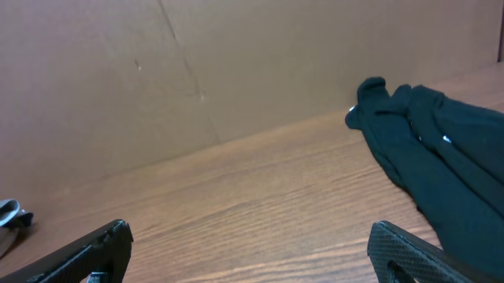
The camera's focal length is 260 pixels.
distance left right from fingers to the black garment near (466,220)? No need to be exact. Reply in plain English.
Centering the tool tip on the black garment near (466,220) calls for a sideways translation of 214mm to the right.
How far does the hand have to reach forward to get level with the black garment near (466,220)? No need to be exact. Reply in plain English.
The forward distance from the fingertips along the approach axis to the black garment near (466,220) is 125mm.
